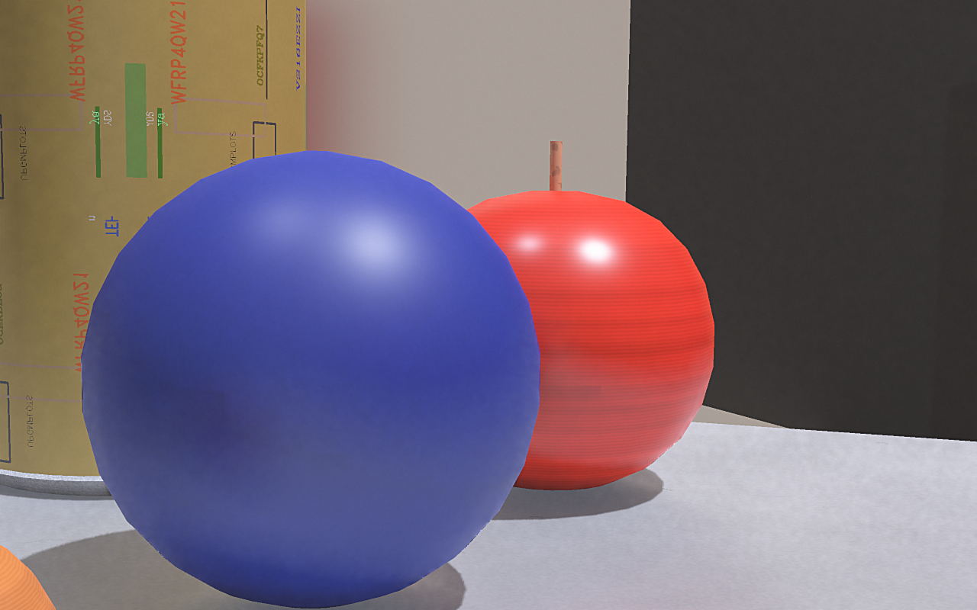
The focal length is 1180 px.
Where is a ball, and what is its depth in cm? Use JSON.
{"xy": [311, 380], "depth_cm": 14.3}
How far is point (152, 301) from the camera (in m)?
0.149
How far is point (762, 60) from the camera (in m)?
4.747
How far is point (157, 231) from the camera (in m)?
0.157
